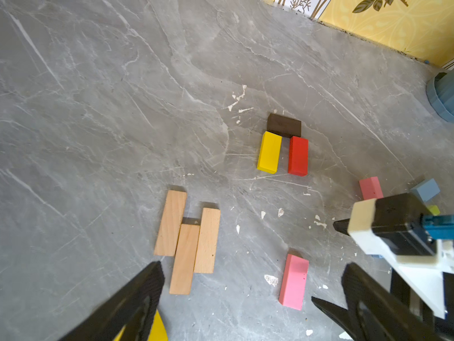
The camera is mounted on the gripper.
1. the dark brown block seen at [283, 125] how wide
36 mm, roughly.
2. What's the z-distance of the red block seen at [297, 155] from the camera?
Depth: 320 mm.
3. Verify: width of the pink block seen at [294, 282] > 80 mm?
no
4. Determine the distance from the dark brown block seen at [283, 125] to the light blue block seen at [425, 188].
approx 313 mm
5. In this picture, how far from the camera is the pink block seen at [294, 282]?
Somewhere near 263 mm.
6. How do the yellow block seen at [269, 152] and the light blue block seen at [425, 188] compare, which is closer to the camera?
Pretty sure it's the yellow block.
